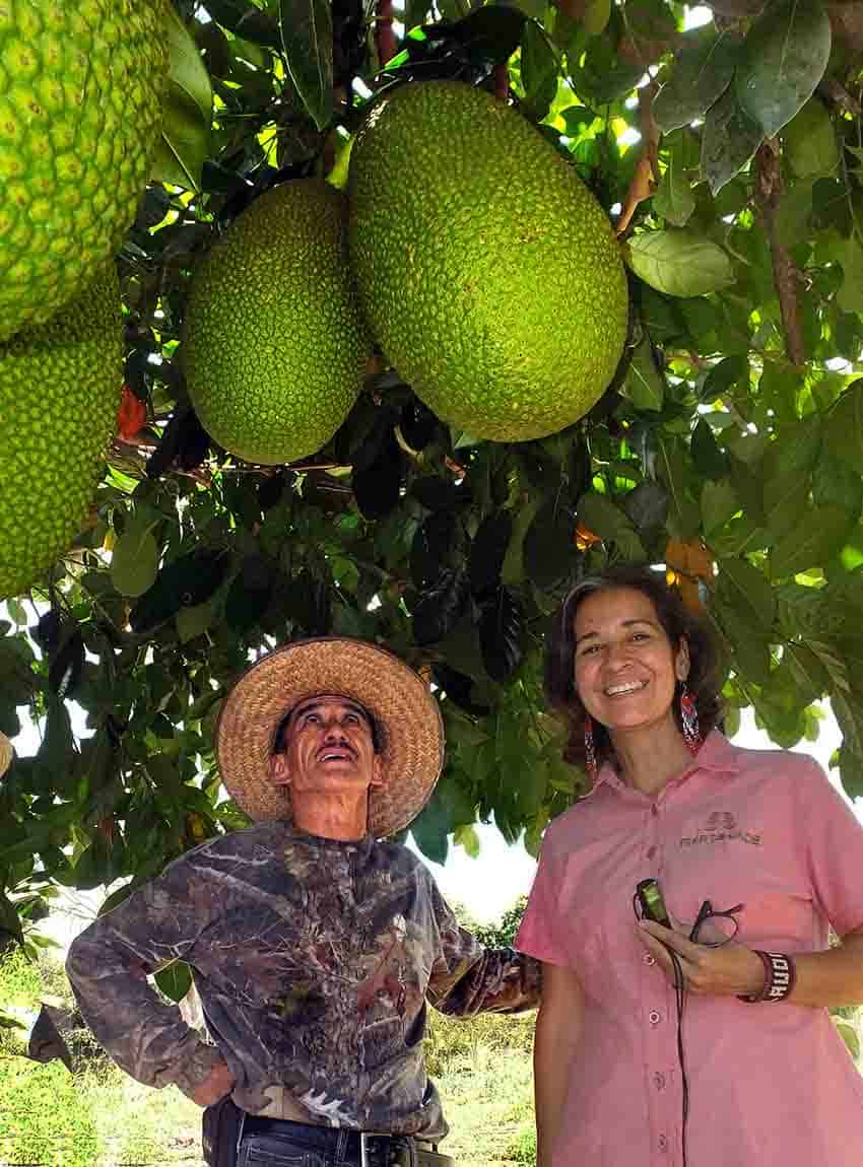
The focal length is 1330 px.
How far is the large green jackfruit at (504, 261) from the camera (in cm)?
114.3
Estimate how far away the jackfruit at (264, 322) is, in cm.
132.9
